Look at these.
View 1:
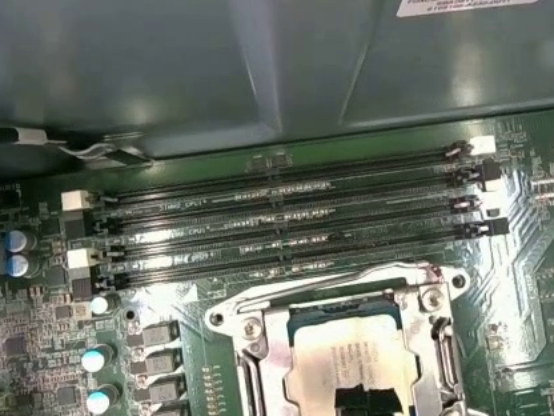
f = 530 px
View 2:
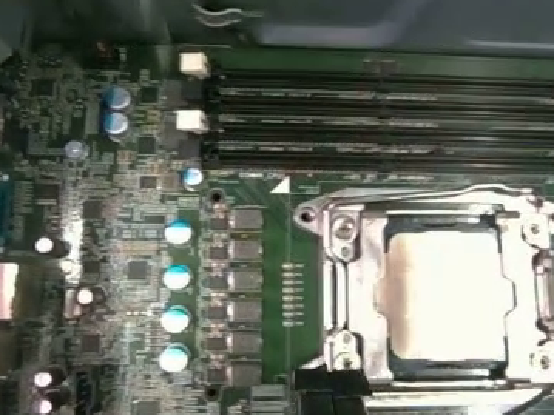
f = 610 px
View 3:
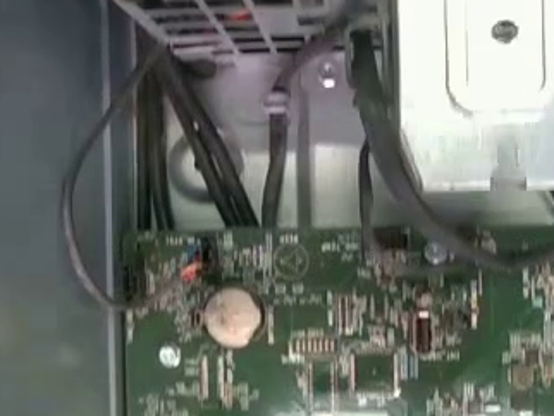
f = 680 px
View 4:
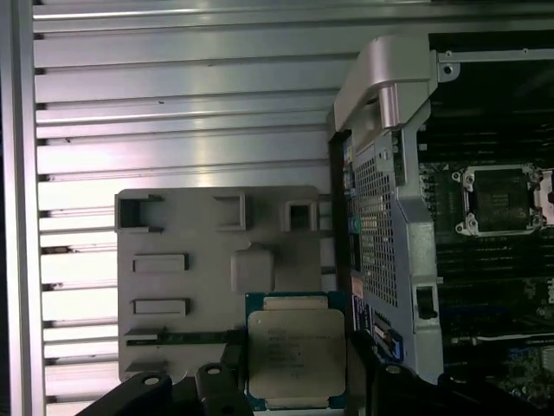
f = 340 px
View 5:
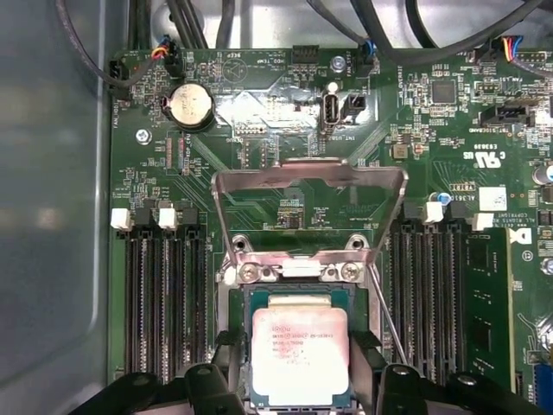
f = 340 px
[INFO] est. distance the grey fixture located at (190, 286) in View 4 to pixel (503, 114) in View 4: 38.2 centimetres
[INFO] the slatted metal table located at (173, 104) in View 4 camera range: 37.7 centimetres
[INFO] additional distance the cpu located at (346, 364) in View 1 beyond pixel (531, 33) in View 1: 7.2 centimetres
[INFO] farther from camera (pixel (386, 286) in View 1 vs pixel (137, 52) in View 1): pixel (386, 286) in View 1
